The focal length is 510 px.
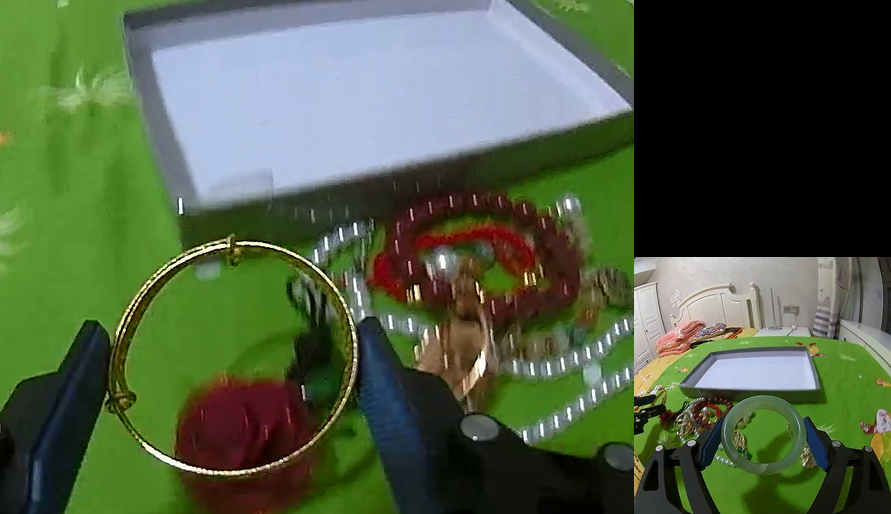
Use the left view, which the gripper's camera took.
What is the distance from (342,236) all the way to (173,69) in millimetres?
151

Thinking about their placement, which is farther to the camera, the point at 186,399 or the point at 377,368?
the point at 186,399

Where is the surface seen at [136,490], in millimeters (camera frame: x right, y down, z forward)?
(-53, 75, 141)

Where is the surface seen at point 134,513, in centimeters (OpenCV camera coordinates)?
(-5.3, 8.1, 13.7)

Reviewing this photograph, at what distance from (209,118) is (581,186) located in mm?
202

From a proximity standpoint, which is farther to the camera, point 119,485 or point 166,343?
point 166,343

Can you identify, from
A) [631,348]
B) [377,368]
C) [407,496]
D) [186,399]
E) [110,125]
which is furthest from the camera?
[110,125]

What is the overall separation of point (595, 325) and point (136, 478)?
184 mm

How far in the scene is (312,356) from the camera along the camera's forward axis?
0.175 metres

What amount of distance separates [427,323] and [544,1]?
399 mm

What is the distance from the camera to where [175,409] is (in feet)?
0.525

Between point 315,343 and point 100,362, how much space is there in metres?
0.091

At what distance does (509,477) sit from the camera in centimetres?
7.0

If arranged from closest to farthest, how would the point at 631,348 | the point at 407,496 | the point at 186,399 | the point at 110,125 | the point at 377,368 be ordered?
the point at 407,496, the point at 377,368, the point at 186,399, the point at 631,348, the point at 110,125

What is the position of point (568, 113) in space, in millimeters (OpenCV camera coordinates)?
(163, -85, 289)

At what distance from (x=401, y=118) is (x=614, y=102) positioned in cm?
16.3

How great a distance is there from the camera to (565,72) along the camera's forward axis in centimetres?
32.0

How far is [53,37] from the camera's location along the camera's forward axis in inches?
11.72

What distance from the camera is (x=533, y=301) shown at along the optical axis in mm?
183

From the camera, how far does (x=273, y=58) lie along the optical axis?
28.8cm

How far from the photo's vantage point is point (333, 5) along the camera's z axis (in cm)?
31.3

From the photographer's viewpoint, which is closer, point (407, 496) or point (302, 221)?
point (407, 496)

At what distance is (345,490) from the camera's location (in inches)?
5.91
